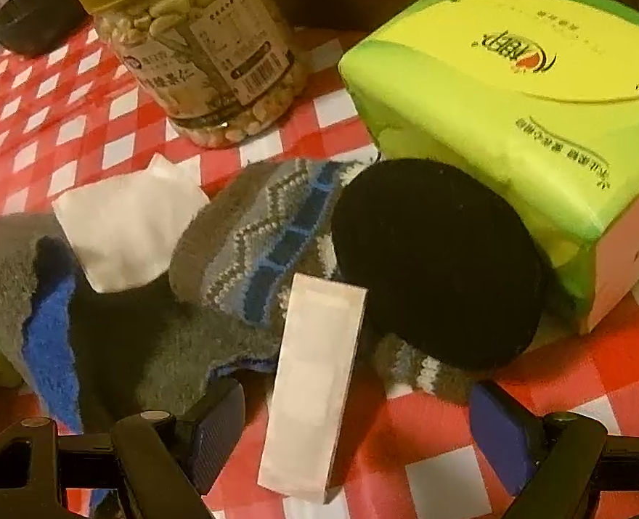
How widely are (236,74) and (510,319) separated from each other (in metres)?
0.207

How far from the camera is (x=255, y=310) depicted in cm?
21.7

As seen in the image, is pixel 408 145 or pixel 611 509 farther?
pixel 408 145

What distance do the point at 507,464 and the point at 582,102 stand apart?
109 millimetres

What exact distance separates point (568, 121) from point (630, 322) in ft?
0.306

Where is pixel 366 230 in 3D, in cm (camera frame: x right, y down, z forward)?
(1.7, -1.0, 19.6)

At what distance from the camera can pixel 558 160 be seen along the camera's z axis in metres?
0.143

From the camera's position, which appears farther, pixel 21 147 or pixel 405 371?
pixel 21 147

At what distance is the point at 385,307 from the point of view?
0.645ft

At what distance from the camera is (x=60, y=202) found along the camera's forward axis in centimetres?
25.9

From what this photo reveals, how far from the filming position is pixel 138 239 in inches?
9.80

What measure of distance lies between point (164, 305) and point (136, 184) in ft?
0.225

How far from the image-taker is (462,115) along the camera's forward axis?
168 mm

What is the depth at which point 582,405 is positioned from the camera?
182 millimetres

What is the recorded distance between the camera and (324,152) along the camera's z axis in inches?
11.59

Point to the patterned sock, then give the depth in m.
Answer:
(263, 244), 0.233 m

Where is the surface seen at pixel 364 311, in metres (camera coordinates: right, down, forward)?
(0.016, 0.019, 0.198)
